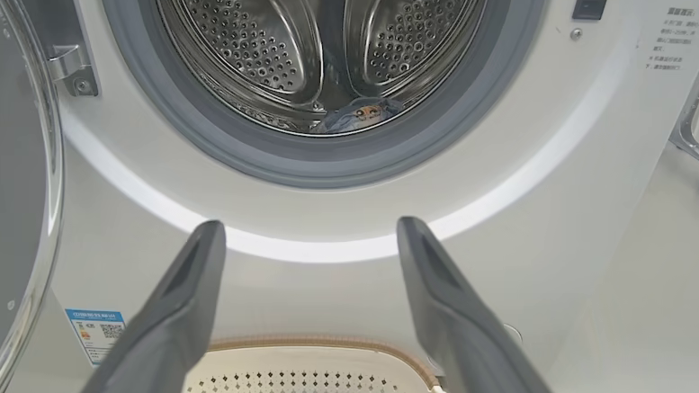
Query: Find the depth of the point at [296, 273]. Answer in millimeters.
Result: About 446 mm.
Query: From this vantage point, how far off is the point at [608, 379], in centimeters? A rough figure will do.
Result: About 62 cm.
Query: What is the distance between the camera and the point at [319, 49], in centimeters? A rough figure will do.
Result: About 67 cm.
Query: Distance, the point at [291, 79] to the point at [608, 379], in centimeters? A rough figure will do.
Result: About 61 cm.
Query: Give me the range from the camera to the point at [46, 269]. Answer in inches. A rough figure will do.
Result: About 8 in.
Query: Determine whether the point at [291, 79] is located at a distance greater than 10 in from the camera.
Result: Yes.
